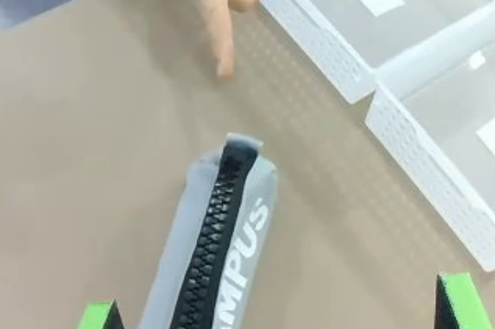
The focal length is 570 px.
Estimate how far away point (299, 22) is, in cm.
56.3
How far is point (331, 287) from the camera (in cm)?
47.5
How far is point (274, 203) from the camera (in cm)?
48.0
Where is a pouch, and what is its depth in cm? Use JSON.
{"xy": [211, 281], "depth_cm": 36.6}
